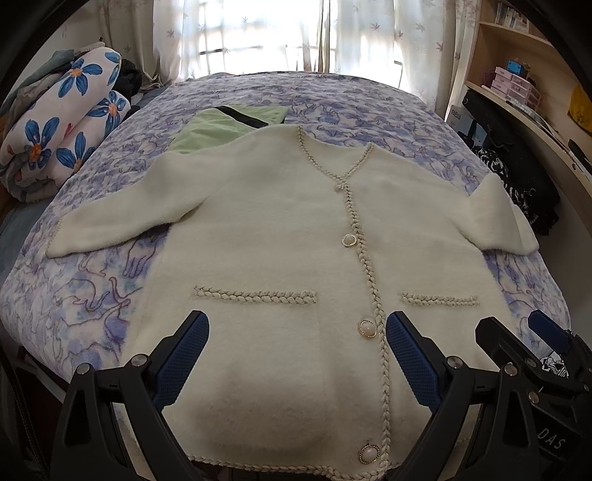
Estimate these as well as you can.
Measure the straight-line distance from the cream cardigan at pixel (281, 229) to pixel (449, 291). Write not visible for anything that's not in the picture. approx. 26.6 centimeters
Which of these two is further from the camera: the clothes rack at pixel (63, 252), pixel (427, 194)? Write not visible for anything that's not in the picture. not visible
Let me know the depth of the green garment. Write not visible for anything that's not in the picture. approx. 47.7 centimeters
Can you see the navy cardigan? no
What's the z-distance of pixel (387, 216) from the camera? approx. 36.7 centimeters
